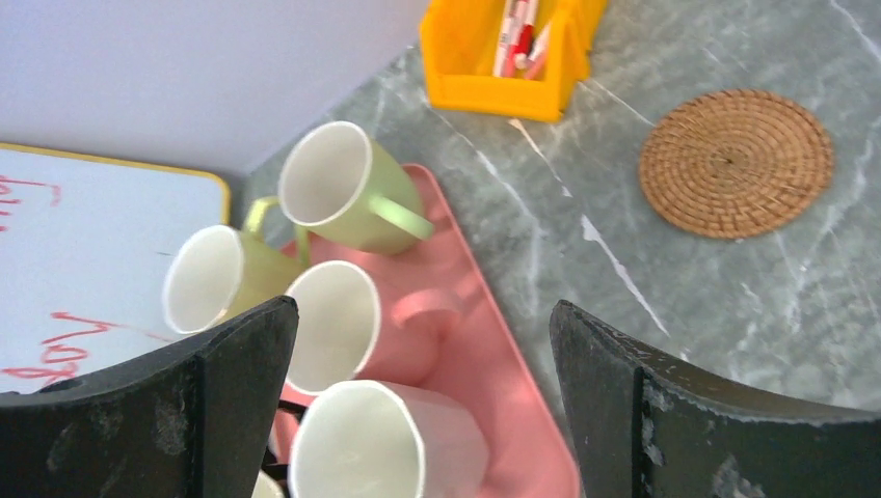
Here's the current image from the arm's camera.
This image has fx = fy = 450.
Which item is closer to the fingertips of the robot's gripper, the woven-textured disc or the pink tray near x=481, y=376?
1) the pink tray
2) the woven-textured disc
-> 1
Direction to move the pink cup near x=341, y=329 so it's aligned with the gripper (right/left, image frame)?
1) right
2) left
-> 1
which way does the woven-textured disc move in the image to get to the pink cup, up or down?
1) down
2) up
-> 1
